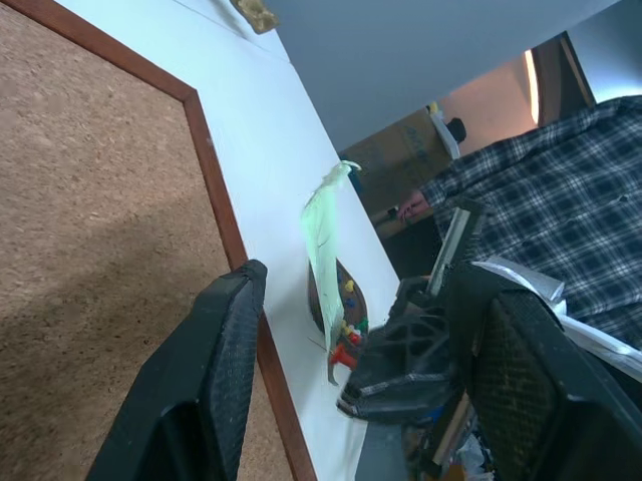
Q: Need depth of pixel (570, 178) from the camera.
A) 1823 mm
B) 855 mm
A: B
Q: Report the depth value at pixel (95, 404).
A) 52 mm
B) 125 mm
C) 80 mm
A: B
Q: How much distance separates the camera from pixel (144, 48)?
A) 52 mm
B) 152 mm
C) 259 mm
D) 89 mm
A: C
